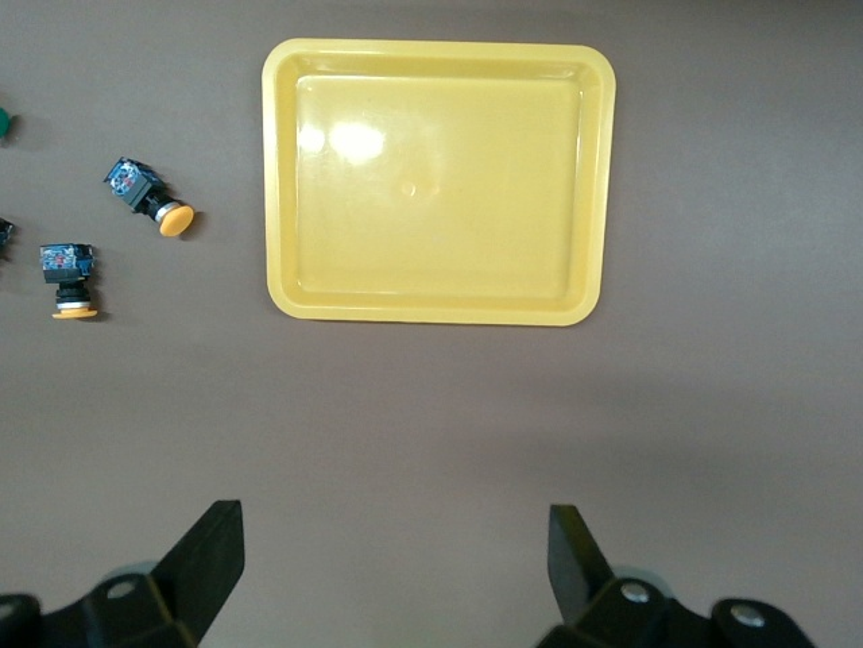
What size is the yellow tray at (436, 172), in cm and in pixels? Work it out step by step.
True size ≈ 33.4 cm
Edges: (266, 177), (605, 186)
Size in pixels = √((605 − 266)² + (186 − 177)²) = 339 px
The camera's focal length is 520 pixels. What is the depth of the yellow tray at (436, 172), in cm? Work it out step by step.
Depth = focal length × true size ÷ size in pixels = 520 × 33.4 ÷ 339 = 51.2 cm
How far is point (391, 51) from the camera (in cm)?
49.2
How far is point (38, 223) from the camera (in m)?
0.545
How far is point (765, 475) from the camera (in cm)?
58.1
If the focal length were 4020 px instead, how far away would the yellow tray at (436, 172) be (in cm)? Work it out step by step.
Depth = focal length × true size ÷ size in pixels = 4020 × 33.4 ÷ 339 = 396.1 cm
